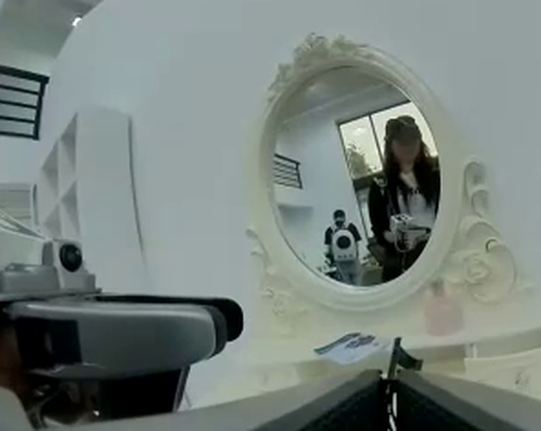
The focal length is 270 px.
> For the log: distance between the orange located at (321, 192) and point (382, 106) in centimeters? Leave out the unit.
orange not found
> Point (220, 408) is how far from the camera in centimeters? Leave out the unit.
7.4
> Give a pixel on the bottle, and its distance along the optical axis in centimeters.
(437, 307), 42.4 centimeters
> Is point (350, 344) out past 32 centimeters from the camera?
yes
